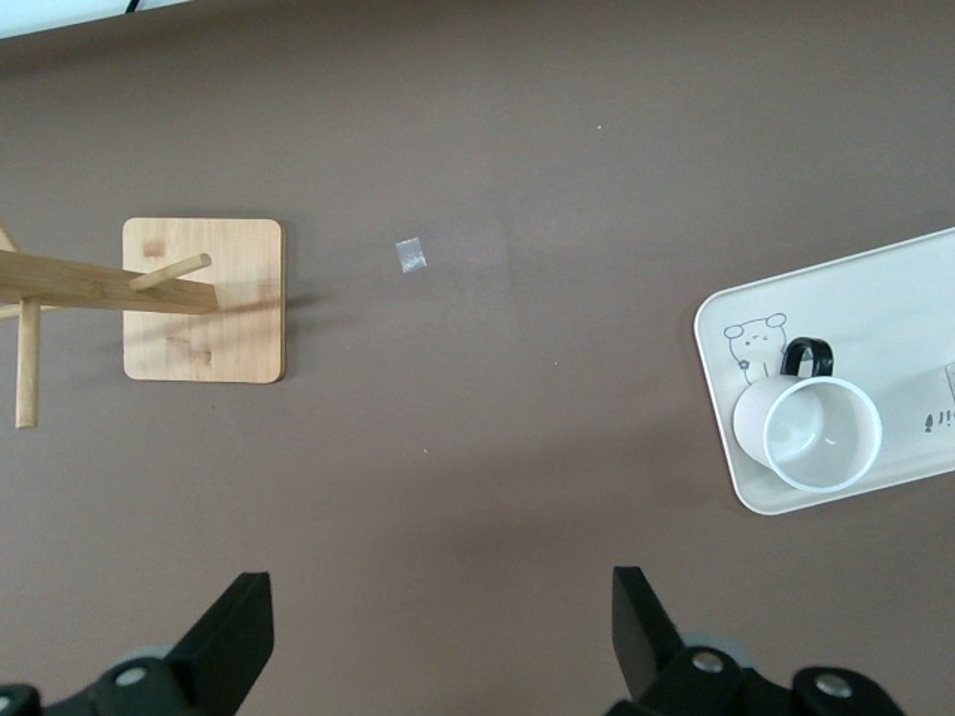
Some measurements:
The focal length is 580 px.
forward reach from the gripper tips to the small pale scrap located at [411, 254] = 41.0 cm
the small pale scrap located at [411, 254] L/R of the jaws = left
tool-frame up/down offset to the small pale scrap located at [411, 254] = up 13.4 cm
